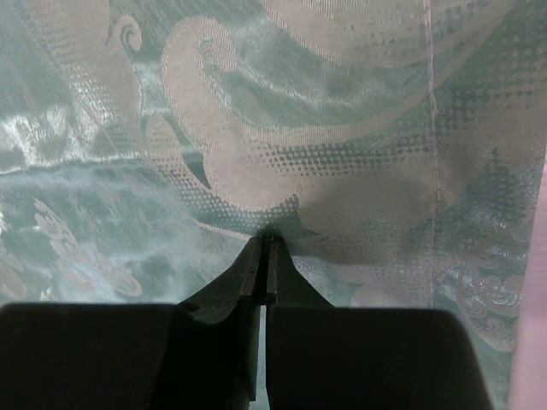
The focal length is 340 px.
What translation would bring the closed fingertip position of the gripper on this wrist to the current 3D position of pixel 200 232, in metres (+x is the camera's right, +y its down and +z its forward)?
(-0.032, -0.005, 0.010)

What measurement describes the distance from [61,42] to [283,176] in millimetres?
99

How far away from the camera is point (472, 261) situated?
4.67 inches

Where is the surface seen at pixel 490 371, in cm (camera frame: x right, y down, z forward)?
(9.1, 7.4, 14.5)

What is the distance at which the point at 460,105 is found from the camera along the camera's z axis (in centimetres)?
9.2

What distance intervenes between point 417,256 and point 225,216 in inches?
3.16

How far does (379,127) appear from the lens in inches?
4.08

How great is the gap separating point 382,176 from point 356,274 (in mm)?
48

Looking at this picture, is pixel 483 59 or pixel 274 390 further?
pixel 483 59

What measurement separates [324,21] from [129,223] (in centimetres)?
13.8

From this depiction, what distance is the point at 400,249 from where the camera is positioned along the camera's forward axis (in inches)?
4.96

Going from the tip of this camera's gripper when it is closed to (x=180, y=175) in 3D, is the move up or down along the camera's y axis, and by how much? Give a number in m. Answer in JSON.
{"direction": "up", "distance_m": 0.031}

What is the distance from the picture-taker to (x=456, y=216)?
4.38 inches

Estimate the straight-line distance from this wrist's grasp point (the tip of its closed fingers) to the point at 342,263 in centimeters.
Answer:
3.3

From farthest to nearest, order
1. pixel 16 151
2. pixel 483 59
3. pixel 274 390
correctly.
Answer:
pixel 16 151
pixel 483 59
pixel 274 390

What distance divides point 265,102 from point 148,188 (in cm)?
7.6

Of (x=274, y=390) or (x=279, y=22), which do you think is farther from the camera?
(x=279, y=22)

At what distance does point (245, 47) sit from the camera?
10.4 cm

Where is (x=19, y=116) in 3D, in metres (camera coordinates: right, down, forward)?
(-0.125, -0.041, 0.159)

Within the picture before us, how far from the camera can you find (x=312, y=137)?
0.11 metres

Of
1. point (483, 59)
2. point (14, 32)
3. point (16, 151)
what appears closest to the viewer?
point (483, 59)

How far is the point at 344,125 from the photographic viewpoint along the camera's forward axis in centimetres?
10.7

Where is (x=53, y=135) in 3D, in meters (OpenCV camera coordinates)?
(-0.108, -0.032, 0.158)

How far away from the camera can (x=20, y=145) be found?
0.560 feet

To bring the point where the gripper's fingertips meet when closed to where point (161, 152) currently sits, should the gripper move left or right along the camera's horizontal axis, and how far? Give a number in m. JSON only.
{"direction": "left", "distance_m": 0.044}

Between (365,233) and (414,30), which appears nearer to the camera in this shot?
(414,30)

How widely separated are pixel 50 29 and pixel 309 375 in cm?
15.3
